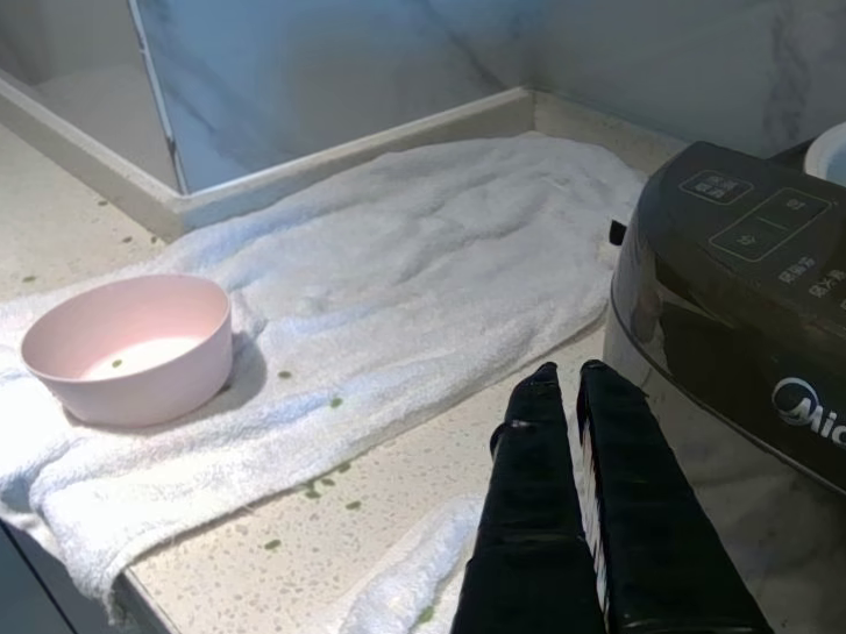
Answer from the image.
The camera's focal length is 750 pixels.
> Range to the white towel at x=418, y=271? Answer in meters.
0.585 meters
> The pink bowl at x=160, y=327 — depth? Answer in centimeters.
49.7 centimeters
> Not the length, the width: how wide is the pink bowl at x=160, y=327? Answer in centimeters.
12.0 centimeters
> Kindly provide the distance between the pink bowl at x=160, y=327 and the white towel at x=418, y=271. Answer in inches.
7.5 inches
